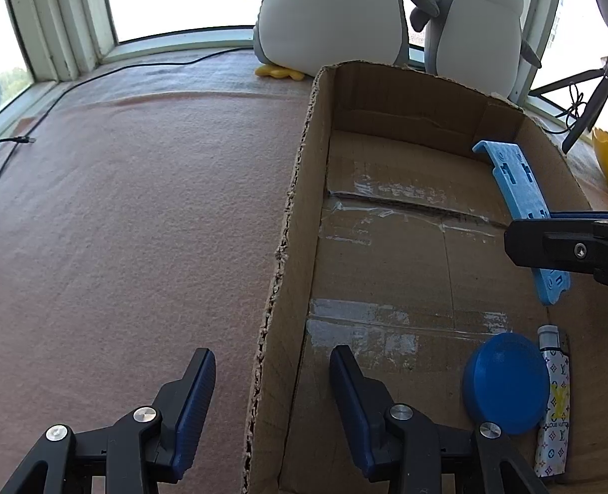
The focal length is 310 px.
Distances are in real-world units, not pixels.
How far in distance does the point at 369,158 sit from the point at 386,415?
0.178 m

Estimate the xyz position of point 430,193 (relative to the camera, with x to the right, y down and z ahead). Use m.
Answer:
(0.087, -0.038, 0.198)

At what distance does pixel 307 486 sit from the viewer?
0.312 ft

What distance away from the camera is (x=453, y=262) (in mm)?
166

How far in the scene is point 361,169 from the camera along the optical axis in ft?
0.666

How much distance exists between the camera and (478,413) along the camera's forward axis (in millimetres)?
103

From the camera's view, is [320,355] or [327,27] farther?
[327,27]

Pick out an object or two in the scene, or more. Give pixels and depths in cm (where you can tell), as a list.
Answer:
- round blue lid (504, 383): 10.7 cm
- patterned lighter (555, 408)

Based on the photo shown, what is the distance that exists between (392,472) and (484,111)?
24.7 cm

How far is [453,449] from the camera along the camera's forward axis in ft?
0.207

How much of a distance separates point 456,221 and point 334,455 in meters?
0.156

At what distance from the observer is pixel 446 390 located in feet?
0.398

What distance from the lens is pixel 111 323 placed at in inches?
5.24

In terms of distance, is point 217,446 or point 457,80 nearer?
point 217,446

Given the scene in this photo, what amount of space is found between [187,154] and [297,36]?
185 millimetres

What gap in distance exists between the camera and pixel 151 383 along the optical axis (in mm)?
118

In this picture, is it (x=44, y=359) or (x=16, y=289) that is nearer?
(x=44, y=359)

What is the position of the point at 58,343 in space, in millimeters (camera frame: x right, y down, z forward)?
(-132, 49, 122)
